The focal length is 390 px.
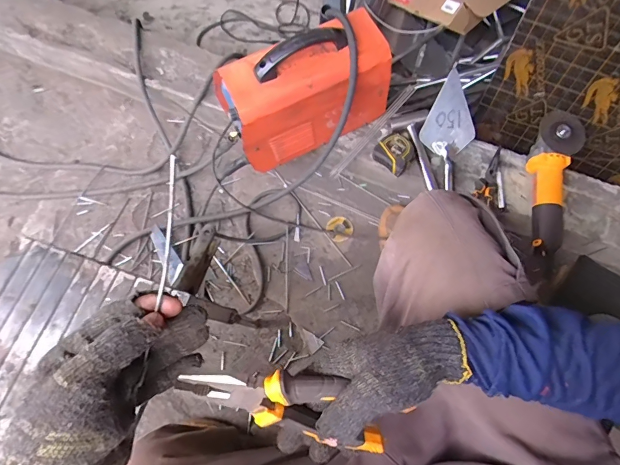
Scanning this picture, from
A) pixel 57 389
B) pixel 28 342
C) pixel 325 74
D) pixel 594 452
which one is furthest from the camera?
pixel 325 74

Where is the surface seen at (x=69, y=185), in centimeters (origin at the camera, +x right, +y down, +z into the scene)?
(-58.1, -11.4, 99.8)

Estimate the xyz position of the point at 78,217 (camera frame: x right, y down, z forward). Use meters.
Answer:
(-0.542, -0.035, 0.968)

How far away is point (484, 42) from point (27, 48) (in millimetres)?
1403

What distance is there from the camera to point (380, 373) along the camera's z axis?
0.294 m

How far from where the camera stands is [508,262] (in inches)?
14.88

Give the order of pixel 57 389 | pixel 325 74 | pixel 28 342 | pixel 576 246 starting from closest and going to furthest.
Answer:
pixel 57 389
pixel 28 342
pixel 325 74
pixel 576 246

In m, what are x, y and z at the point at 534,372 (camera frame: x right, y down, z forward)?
(0.182, 0.113, 0.295)

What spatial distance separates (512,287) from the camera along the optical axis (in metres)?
0.363

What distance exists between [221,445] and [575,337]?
364 millimetres

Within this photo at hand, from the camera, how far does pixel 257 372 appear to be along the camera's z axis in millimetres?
829

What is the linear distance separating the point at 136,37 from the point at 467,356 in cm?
107.3

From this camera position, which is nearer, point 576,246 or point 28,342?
point 28,342

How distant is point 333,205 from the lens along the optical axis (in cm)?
93.6

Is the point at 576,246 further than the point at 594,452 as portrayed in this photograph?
Yes

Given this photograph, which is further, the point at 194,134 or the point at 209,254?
the point at 194,134

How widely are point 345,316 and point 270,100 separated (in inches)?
18.66

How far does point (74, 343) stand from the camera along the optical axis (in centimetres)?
27.8

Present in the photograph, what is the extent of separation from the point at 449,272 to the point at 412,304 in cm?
5.4

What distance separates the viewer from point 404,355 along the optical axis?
303mm

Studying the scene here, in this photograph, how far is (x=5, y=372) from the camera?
0.487 metres

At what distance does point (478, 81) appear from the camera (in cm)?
105.6

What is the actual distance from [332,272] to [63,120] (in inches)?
32.58
